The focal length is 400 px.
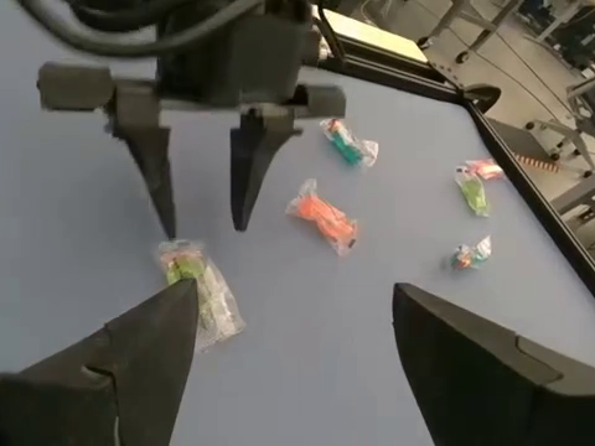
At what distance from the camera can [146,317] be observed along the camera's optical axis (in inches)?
3.02

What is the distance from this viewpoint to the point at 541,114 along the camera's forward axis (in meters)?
4.12

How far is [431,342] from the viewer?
88 mm

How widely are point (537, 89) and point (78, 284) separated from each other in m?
5.32

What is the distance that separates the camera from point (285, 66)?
190 mm

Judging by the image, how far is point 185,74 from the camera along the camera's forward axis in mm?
204

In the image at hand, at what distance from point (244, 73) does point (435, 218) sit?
0.33 meters

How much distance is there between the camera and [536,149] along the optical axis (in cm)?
350.8

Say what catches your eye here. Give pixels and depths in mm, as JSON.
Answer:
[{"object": "orange candy", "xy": [322, 219], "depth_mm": 343}]

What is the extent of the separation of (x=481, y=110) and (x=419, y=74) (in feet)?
0.45

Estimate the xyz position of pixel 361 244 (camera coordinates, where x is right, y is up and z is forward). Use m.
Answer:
(0.056, -0.019, 0.367)

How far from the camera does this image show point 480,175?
1.873ft

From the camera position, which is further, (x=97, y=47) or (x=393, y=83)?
(x=393, y=83)

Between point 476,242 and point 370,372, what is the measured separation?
24.6cm

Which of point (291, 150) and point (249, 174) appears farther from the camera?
point (291, 150)

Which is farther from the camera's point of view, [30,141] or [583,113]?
[583,113]

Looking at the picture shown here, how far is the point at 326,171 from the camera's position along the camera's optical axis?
404mm

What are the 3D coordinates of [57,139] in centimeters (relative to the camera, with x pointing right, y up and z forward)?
(-17.0, 5.9, 27.0)
